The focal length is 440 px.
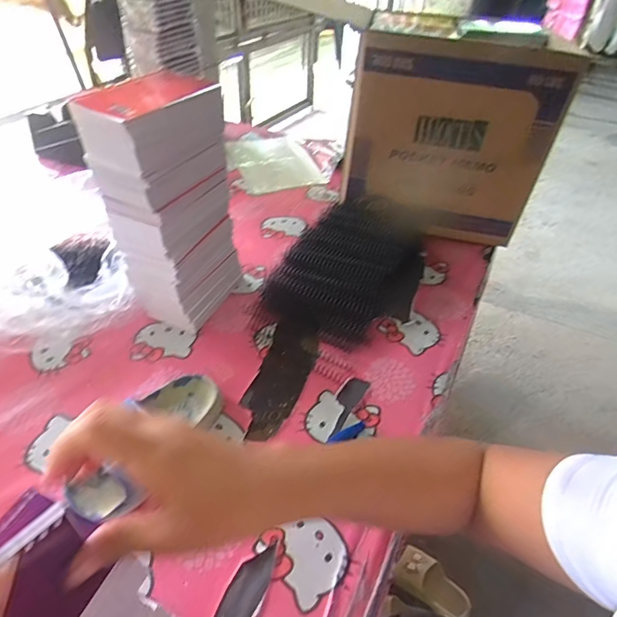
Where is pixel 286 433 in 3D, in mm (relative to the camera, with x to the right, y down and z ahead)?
(-24, 138, 485)

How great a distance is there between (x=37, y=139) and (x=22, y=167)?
0.225 feet

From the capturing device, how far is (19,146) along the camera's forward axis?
97.1cm

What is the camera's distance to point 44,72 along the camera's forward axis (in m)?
1.764

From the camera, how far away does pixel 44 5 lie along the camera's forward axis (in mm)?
1681

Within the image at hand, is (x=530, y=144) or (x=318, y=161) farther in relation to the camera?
(x=318, y=161)

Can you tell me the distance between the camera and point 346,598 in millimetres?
372

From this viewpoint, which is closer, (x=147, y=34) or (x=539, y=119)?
(x=539, y=119)

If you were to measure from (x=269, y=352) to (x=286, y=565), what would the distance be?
255 millimetres

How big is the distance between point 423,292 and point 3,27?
1.897 meters

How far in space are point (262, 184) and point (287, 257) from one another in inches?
12.01

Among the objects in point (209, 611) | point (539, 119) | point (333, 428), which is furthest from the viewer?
point (539, 119)

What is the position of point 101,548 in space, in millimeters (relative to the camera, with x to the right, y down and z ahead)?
(-110, 127, 233)

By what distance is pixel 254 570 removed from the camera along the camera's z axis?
385mm

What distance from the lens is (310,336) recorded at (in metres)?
0.593

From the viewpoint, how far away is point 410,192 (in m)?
0.732

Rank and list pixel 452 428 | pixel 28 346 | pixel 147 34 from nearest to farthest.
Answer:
pixel 28 346 < pixel 147 34 < pixel 452 428

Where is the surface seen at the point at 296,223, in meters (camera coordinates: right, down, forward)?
(-0.023, -0.156, 0.807)

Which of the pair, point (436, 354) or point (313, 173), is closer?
point (436, 354)

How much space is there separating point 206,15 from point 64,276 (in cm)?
203.5

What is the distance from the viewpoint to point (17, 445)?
0.464 metres

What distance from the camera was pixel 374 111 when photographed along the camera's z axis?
67.0 cm
